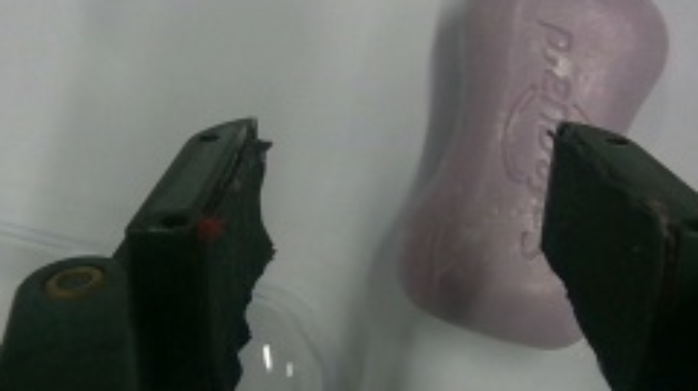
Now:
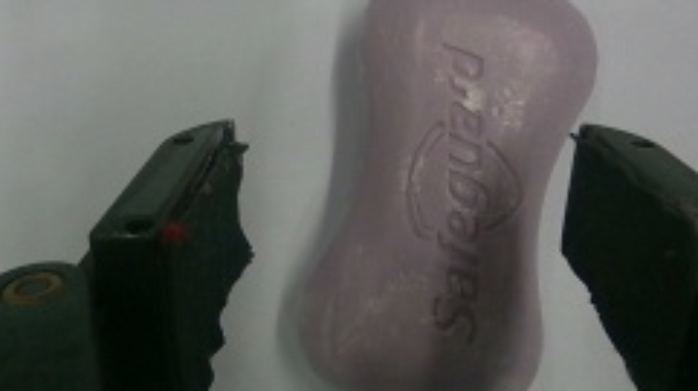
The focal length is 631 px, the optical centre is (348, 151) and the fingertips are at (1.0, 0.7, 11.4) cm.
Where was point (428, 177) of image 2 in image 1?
[521, 130]
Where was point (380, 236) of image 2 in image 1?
[477, 178]
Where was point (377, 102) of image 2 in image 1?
[479, 67]
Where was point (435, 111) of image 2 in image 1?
[530, 76]
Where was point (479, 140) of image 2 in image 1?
[566, 102]
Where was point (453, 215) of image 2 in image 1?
[541, 164]
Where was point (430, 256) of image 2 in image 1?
[520, 196]
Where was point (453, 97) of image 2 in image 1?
[545, 65]
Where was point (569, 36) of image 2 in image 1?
[645, 21]
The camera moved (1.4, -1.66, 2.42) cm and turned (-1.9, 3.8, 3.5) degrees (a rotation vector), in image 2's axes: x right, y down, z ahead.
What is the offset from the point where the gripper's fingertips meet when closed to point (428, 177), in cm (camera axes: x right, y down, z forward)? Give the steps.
In image 1: (521, 130)
Lens distortion: small
Without the rotation = (521, 130) rotated by (1.9, -3.8, -3.5) degrees = (475, 100)
Parallax in y = 100 − 177 = -77 px
Pixels from centre = 100 − 151 = -51 px
Depth = (focal length × move down − pixels from centre × move ahead) / parallax = (631 × (-1.66) − (-51) × 2.42) / (-77) = (-1047.46 − (-123.42)) / (-77) = -924.04 / (-77) = 12.0 cm
Right of the camera = (x − centre x) × depth / focal length = (428 − 348) × 12.0 / 631 = 1.5 cm
Down from the camera = (y − centre y) × depth / focal length = (177 − 151) × 12.0 / 631 = 0.5 cm
Offset = (right, down, depth) − fingertips = (1.5, 0.5, 12.0) − (1.0, 0.7, 11.4) = (0.5, -0.2, 0.6) cm
Is that point where the fingertips would close? maybe
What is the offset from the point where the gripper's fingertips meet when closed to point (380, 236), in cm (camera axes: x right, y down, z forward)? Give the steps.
In image 1: (477, 178)
Lens distortion: small
Without the rotation = (477, 178) rotated by (1.9, -3.8, -3.5) degrees = (435, 150)
Parallax in y = 150 − 236 = -86 px
Pixels from centre = 150 − 151 = -1 px
Depth = (focal length × move down − pixels from centre × move ahead) / parallax = (631 × (-1.66) − (-1) × 2.42) / (-86) = (-1047.46 − (-2.42)) / (-86) = -1045.04 / (-86) = 12.2 cm
Right of the camera = (x − centre x) × depth / focal length = (380 − 348) × 12.2 / 631 = 0.6 cm
Down from the camera = (y − centre y) × depth / focal length = (236 − 151) × 12.2 / 631 = 1.6 cm
Offset = (right, down, depth) − fingertips = (0.6, 1.6, 12.2) − (1.0, 0.7, 11.4) = (-0.4, 0.9, 0.8) cm
Is that point where the fingertips would close? maybe
